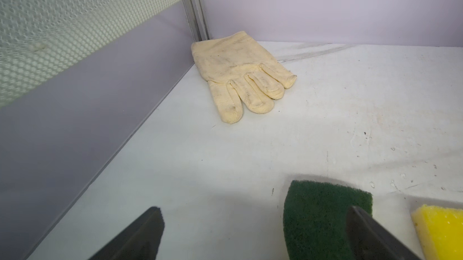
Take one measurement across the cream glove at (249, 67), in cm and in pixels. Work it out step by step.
Real span ≈ 12.9 cm
Edges: (209, 87), (273, 57)
Span in pixels = √((273 − 209)² + (87 − 57)²) = 71 px
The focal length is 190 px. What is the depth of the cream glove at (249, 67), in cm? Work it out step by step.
Distance from the camera = focal length × real span / span in pixels = 190 × 12.9 / 71 = 34.5 cm
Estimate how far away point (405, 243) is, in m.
0.149
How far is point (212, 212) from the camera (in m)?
0.181
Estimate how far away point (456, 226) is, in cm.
13.7
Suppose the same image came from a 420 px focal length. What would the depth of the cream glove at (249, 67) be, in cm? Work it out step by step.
Distance from the camera = focal length × real span / span in pixels = 420 × 12.9 / 71 = 76.3 cm
